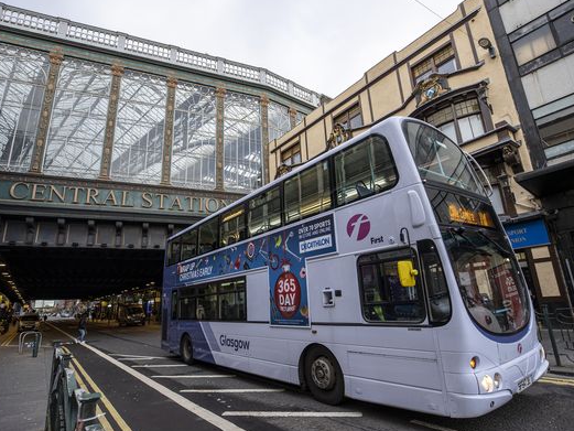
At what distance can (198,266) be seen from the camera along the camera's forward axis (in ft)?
34.9

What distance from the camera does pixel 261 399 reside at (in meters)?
6.48

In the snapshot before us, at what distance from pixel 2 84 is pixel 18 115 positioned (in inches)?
94.3

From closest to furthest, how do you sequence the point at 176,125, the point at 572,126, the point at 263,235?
the point at 263,235, the point at 572,126, the point at 176,125

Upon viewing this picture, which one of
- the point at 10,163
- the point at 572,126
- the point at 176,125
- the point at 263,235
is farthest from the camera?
the point at 176,125

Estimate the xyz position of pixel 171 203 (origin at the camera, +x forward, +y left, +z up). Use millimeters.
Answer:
(21257, 7521, 794)

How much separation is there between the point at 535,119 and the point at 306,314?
13.4 meters

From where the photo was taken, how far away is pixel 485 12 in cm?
1546

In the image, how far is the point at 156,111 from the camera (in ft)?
82.1

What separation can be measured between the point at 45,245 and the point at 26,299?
77.7 meters

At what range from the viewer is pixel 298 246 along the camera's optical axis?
6.90m

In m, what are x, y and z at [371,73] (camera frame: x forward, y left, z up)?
(20.35, -5.29, 8.88)

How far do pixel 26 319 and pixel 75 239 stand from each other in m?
19.0

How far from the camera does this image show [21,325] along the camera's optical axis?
3184 centimetres

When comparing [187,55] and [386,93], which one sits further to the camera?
[187,55]

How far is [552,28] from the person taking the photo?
13.5m

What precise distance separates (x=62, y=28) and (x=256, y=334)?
90.0 ft

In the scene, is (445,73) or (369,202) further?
(445,73)

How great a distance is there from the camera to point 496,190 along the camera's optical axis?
14.2 m

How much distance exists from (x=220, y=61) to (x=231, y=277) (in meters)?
25.5

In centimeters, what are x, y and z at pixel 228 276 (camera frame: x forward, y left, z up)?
(888, 158, -164)

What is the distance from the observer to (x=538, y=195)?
42.5 ft
